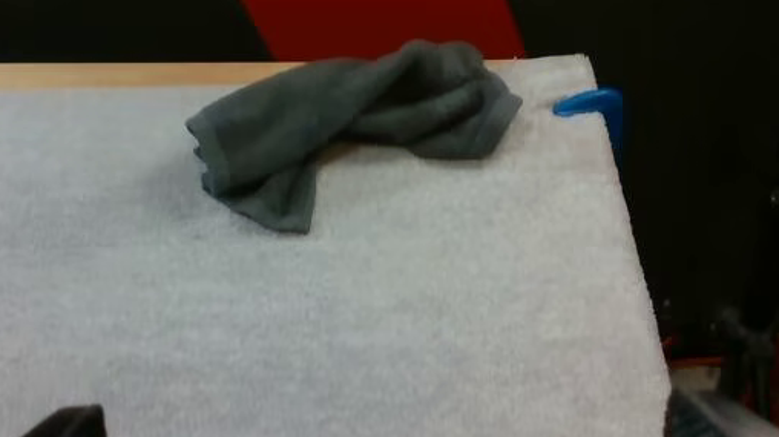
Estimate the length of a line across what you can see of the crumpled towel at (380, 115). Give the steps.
Real span ≈ 24.1 cm
Edges: (204, 189), (489, 70)
Apparent span = √((489 - 204)² + (189 - 70)²) = 309 px
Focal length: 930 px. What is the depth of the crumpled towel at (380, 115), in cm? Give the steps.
Distance from the camera = focal length × real span / apparent span = 930 × 24.1 / 309 = 72.5 cm
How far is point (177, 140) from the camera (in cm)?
72.8
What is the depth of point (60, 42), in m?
1.15
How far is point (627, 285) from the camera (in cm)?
59.0
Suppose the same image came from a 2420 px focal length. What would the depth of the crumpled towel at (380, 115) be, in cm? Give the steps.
Distance from the camera = focal length × real span / apparent span = 2420 × 24.1 / 309 = 188.7 cm
